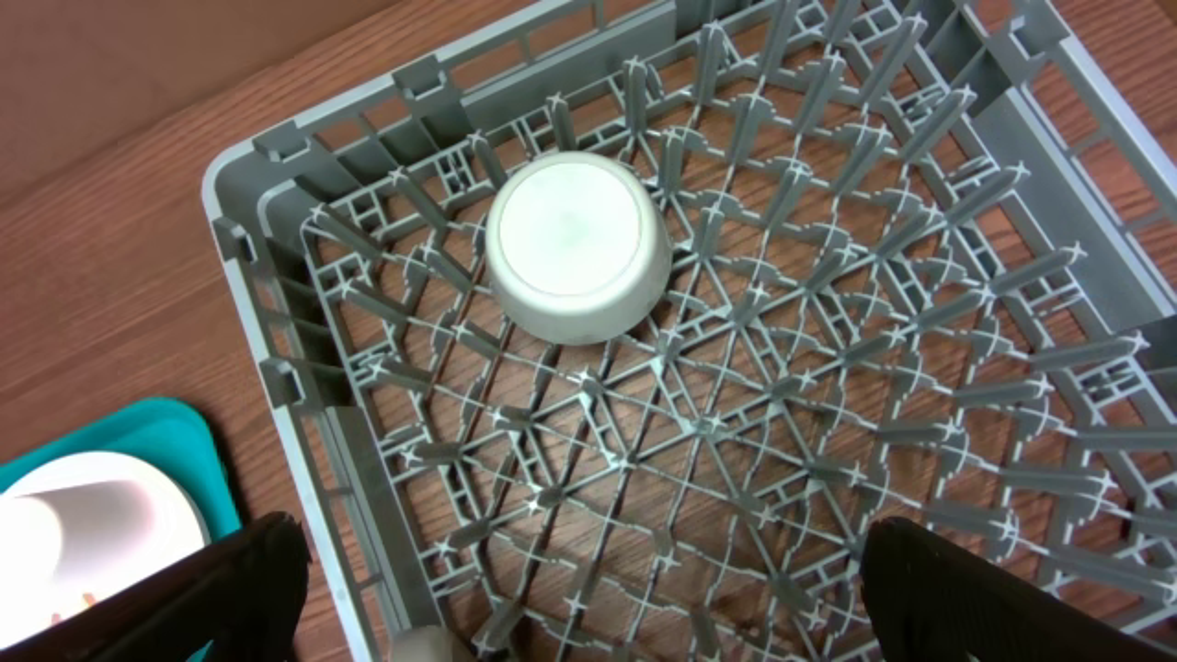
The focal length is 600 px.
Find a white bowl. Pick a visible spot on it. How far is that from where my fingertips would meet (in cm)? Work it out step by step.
Where the fingertips would meet: pixel (581, 547), depth ≈ 9.5 cm
White bowl: pixel (578, 241), depth ≈ 33.4 cm
Ahead = object depth - fingertip depth = 33.4 - 9.5 = 23.9 cm
Right of the fingertips ≈ -0.2 cm
Down from the fingertips ≈ -8.3 cm
Total distance = √(ahead² + right² + down²) = √(23.9² + (-0.2)² + (-8.3)²) = 25.3 cm
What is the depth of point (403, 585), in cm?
35.1
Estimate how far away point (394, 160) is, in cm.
42.9
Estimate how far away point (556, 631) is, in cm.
37.4
